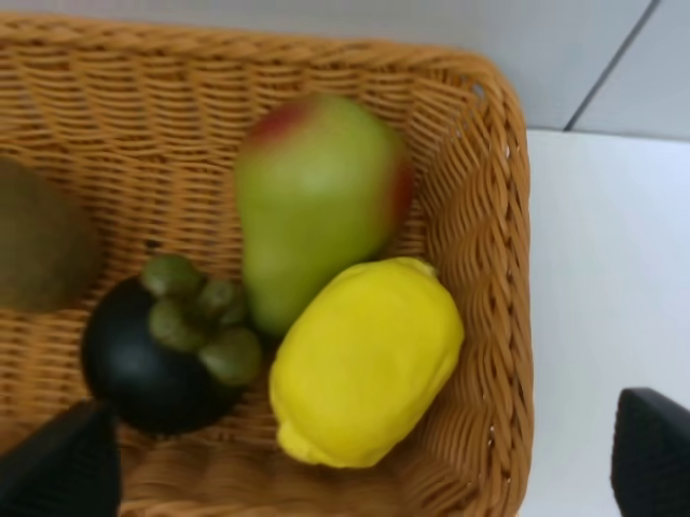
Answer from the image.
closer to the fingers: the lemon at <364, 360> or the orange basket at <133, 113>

lemon

